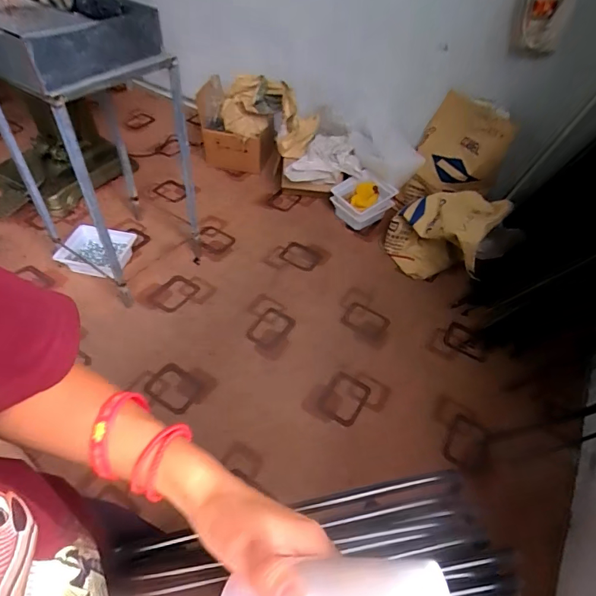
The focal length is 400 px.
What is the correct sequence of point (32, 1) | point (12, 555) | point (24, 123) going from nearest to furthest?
point (12, 555) < point (32, 1) < point (24, 123)

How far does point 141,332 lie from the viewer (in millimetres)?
1518

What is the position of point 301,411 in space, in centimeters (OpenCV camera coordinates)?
(1.3, 39.2, 137.9)

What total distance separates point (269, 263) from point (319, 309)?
1.043ft

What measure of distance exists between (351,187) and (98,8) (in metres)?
1.194

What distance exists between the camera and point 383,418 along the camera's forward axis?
1455 millimetres

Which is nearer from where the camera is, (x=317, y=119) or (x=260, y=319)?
(x=260, y=319)

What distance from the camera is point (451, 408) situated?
1.422 metres

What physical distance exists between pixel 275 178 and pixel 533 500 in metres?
1.777

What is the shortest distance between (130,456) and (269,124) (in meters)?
1.981

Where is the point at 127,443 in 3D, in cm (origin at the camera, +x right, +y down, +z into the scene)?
(-12.2, 10.4, 28.7)

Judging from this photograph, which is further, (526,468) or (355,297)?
(355,297)

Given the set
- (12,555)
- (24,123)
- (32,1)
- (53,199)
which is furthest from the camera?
(53,199)

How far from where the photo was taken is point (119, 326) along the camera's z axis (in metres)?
1.512

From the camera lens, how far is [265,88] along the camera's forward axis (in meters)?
1.907

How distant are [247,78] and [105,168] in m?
0.916

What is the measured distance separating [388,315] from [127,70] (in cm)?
125.4

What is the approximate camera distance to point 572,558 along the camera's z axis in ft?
3.675

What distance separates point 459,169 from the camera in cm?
183.5

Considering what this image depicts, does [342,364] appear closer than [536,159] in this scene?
Yes

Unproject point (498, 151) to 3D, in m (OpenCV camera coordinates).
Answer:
(0.814, -0.593, 1.622)

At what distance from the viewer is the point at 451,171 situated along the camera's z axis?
1.831 m

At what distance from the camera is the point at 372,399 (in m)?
1.466
